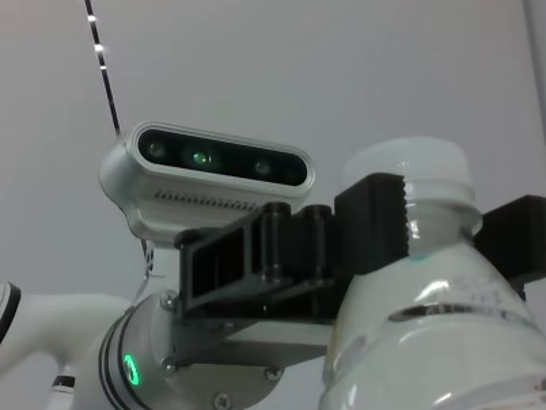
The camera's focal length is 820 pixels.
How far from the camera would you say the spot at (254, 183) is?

Roughly 294mm.

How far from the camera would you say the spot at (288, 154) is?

Roughly 305mm.

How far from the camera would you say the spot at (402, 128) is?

Roughly 792mm.

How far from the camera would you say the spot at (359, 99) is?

Roughly 786mm.

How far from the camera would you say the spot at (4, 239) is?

Roughly 724mm.

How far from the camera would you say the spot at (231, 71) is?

Roughly 765mm.

